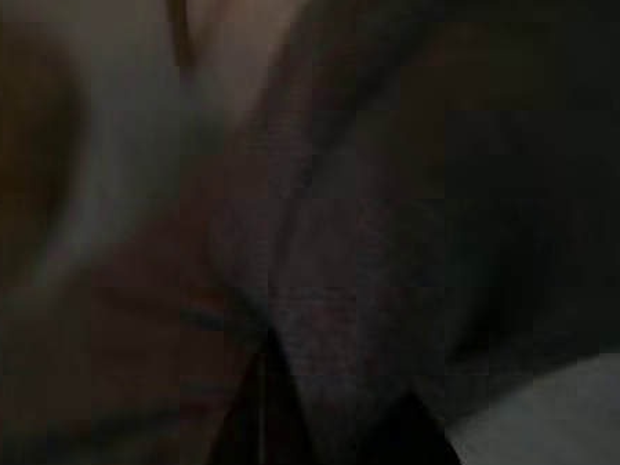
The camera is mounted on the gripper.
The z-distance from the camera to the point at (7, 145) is 813 mm.
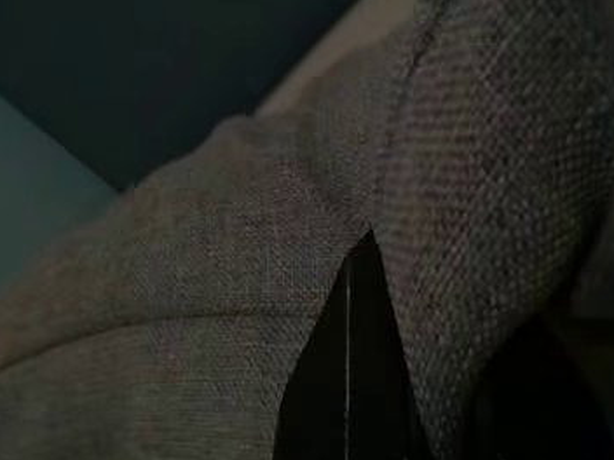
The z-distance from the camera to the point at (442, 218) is 69 mm.
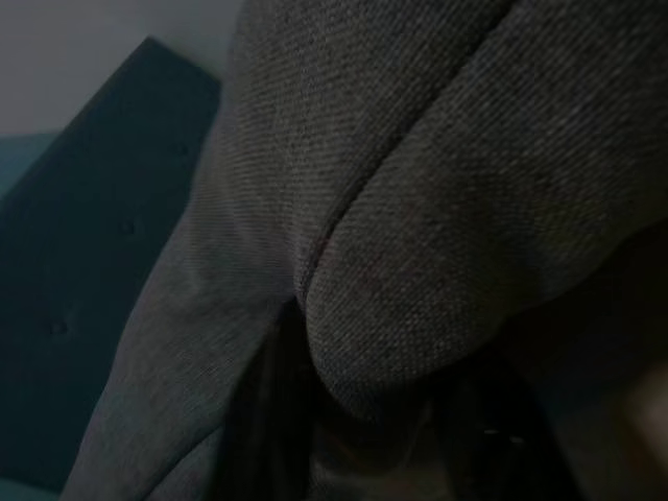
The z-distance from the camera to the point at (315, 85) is 61 mm.
